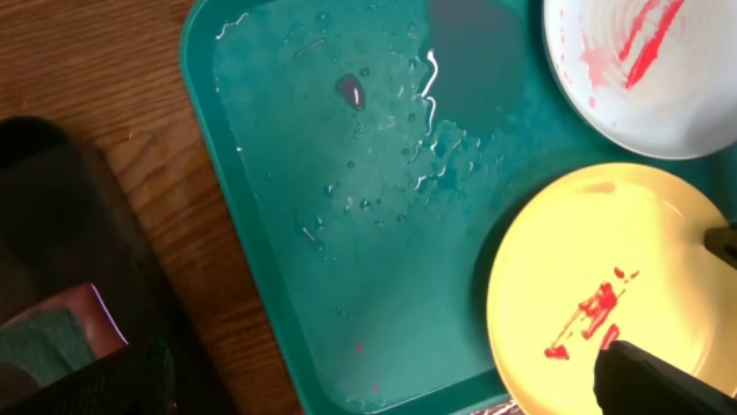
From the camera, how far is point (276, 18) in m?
0.272

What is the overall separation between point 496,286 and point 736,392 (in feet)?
0.611

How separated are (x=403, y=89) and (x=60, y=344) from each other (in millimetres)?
246

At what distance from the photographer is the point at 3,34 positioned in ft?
0.859

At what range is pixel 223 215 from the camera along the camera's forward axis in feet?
0.920

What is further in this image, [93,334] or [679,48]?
[679,48]

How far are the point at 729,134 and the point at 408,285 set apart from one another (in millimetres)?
244

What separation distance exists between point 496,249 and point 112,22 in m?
0.278

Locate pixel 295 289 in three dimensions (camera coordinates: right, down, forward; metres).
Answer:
(-0.046, 0.052, 0.285)

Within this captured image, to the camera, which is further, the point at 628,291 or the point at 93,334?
the point at 628,291

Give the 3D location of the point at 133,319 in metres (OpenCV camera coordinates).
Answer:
(-0.144, 0.068, 0.276)

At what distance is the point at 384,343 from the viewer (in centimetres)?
29.3

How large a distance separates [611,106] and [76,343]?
36.1 centimetres

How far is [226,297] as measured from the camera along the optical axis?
28.4cm

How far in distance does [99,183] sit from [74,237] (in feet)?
0.136

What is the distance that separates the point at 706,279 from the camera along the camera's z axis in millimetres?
301

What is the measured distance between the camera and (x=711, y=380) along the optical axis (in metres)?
0.302

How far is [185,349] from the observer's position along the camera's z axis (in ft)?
0.908

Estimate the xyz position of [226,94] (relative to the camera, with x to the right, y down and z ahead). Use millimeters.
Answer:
(-87, -69, 272)

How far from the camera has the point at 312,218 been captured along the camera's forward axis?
283 millimetres
